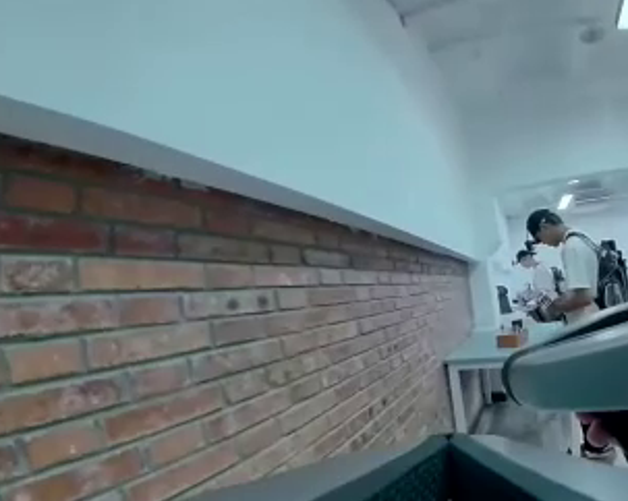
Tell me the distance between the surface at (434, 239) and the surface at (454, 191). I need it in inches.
31.7 inches
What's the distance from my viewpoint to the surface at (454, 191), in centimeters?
207.0 centimeters
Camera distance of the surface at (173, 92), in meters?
0.494 meters
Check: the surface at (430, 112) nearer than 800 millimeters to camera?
no
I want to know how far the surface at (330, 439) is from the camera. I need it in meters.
0.808 meters
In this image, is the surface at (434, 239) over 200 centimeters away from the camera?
no
